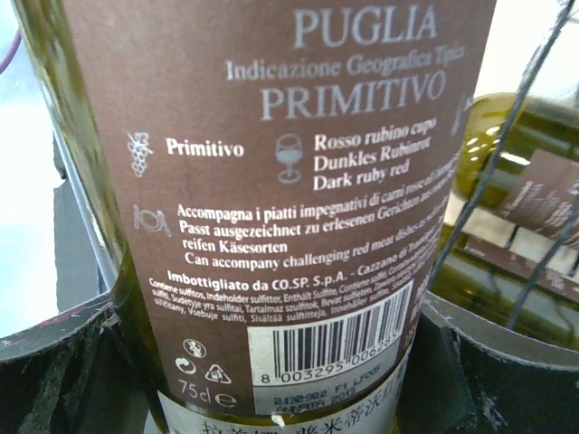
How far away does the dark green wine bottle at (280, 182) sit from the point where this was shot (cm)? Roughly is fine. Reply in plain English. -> It's about 5 cm away.
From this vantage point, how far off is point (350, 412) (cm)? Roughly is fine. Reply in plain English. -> Around 7 cm.
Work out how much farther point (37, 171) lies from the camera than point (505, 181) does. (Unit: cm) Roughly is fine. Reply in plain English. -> It's 19 cm deeper.
